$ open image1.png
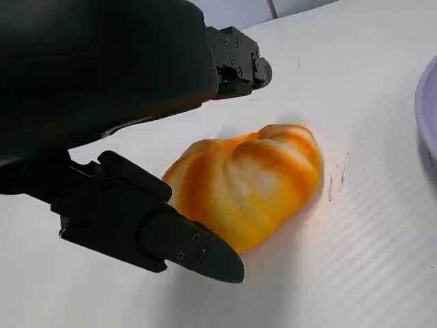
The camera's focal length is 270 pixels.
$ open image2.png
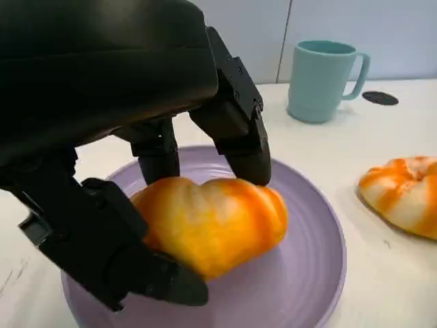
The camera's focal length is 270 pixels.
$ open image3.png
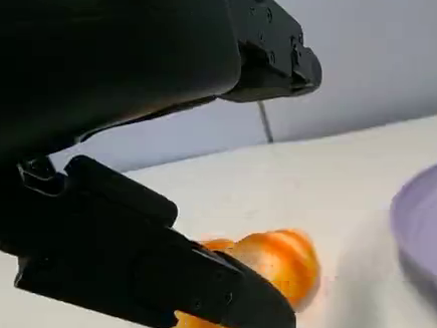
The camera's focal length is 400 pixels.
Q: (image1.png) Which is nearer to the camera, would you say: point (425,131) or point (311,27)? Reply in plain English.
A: The nearer one is point (425,131).
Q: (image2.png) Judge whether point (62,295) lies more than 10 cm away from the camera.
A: yes
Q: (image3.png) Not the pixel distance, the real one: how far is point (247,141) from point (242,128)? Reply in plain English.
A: Approximately 2.2 cm.
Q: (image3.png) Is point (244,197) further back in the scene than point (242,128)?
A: no
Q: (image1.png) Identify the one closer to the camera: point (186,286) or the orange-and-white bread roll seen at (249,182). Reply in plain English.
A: The closer one is the orange-and-white bread roll seen at (249,182).
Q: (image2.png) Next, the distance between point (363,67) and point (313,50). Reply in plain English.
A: It's about 7.2 cm.
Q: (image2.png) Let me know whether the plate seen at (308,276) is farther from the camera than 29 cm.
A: no
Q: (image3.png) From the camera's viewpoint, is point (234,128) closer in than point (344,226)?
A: no
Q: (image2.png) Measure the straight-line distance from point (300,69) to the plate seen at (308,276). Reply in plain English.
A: It comes to 25.4 cm.
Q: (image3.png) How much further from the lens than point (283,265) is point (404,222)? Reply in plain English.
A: Around 3.9 cm, I think.
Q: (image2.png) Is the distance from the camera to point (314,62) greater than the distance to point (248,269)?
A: yes
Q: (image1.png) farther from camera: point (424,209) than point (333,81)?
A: no
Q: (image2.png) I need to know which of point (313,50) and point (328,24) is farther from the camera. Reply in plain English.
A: Point (328,24) is farther.
